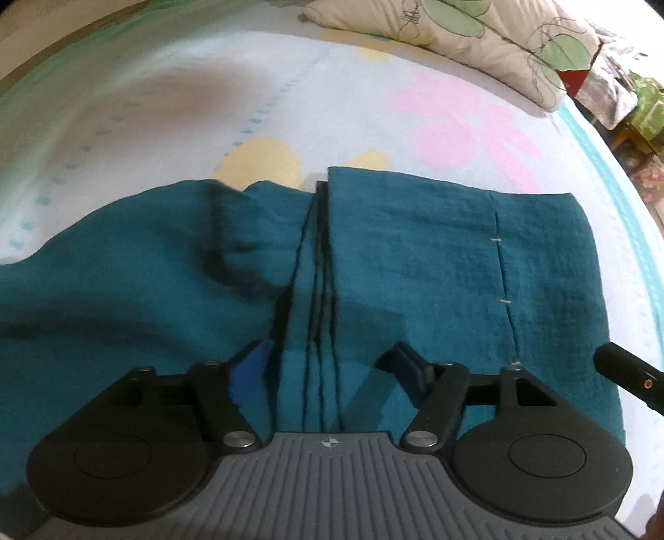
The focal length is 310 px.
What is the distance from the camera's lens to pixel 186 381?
0.085 meters

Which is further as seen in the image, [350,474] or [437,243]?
[437,243]

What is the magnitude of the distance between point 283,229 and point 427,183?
102 millimetres

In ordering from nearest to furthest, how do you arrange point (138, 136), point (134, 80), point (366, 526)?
point (366, 526)
point (138, 136)
point (134, 80)

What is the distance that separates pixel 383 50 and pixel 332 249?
1.485ft

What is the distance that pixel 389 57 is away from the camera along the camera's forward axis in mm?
397

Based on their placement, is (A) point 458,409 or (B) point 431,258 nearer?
(A) point 458,409

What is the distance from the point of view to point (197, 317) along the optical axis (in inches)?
5.24

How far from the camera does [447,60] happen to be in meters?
0.457

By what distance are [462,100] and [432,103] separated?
7.9 cm

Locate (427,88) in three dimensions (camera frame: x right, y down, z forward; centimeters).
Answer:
(14.0, -25.8, 35.2)

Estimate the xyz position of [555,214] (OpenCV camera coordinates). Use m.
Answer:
(0.176, -0.047, 0.186)

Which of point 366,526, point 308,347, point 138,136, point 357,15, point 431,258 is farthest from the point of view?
point 357,15

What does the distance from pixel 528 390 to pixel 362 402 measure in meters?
0.077

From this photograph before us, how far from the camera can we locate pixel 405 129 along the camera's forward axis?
27.5 centimetres

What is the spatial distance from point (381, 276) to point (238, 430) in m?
0.113

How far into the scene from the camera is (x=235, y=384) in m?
0.095

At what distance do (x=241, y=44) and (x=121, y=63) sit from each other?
0.602 feet

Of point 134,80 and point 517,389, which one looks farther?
point 134,80

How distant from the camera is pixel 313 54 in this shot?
0.349m

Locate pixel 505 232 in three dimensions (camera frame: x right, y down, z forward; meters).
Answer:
(0.121, -0.029, 0.181)

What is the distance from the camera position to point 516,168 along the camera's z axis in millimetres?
291

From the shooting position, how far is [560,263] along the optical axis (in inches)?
6.75
